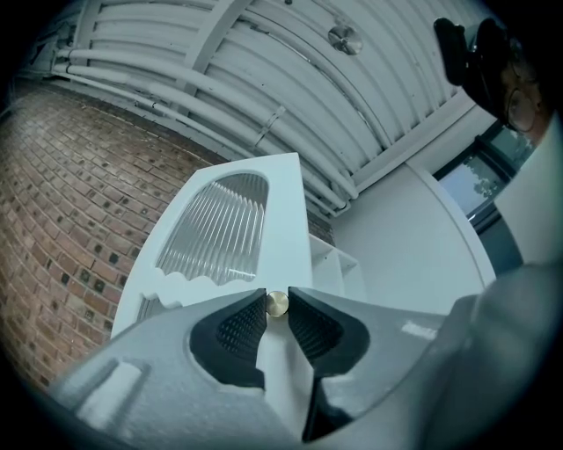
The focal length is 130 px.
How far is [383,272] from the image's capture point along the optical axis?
0.877 meters

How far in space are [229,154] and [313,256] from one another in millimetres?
996

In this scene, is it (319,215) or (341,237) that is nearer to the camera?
(341,237)

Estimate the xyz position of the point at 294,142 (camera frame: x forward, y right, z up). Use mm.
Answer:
(811, 93, 537)

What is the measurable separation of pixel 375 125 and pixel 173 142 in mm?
1690

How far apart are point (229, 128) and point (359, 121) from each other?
1.148m

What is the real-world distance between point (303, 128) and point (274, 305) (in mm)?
1367

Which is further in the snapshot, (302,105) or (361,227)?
(361,227)

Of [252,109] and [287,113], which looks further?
[287,113]

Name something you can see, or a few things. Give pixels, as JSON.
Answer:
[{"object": "arched ribbed glass panel", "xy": [215, 229]}, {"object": "white cabinet door", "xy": [285, 206]}]

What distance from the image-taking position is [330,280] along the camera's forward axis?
604 mm

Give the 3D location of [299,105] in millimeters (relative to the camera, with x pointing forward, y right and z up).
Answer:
(907, 163, 1004)

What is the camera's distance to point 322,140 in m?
1.135

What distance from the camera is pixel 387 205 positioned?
106.5 centimetres

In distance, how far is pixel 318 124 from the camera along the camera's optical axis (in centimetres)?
102.5

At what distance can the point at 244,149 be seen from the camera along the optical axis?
888 mm

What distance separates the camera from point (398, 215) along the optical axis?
94.9 cm

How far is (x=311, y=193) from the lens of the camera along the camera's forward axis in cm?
121.0
